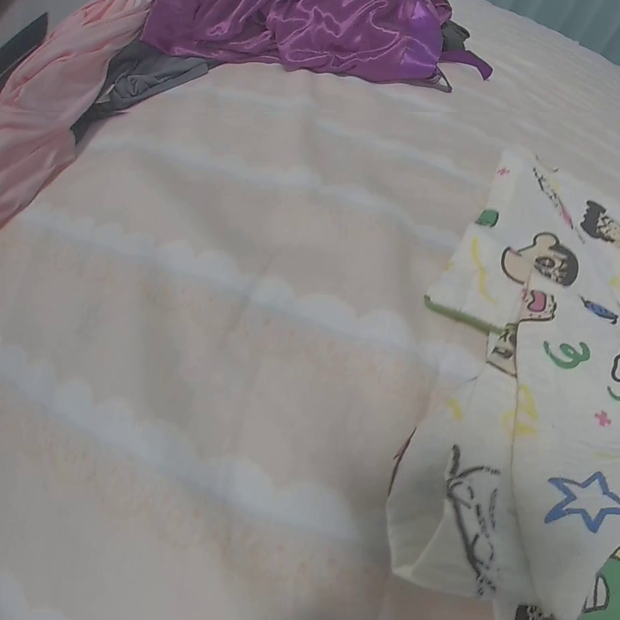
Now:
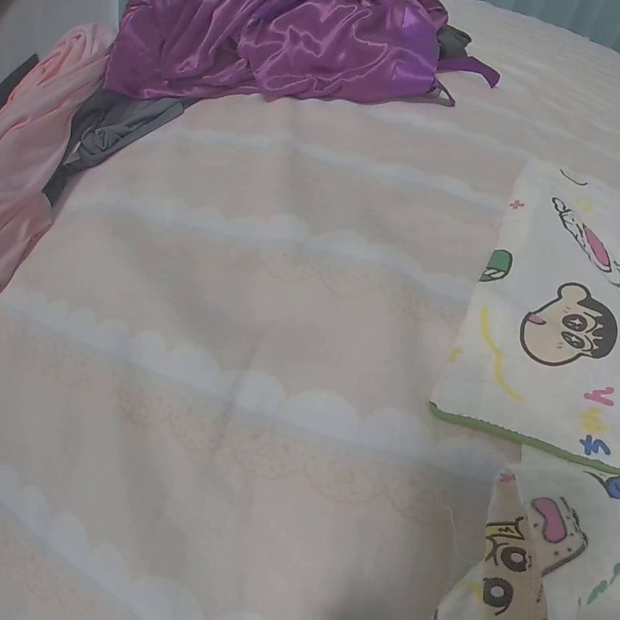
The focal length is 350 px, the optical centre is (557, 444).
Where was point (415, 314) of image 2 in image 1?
[407, 249]
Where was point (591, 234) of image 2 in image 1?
[561, 201]
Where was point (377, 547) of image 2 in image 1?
[362, 410]
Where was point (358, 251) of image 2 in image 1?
[362, 200]
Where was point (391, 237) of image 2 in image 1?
[390, 193]
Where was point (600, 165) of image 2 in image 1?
[569, 159]
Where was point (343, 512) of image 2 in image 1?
[336, 381]
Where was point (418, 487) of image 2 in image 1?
[401, 370]
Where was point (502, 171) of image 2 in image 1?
[484, 155]
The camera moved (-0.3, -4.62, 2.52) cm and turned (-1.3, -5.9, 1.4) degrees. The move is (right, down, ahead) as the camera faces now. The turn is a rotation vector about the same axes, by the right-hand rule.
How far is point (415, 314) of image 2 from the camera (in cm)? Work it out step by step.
Same point in image 1: (407, 249)
Lens distortion: too large to triangulate
Depth by eye ≈ 13.3 cm
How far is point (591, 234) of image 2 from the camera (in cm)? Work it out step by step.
Same point in image 1: (561, 201)
Lens distortion: too large to triangulate
Depth by eye ≈ 18.7 cm
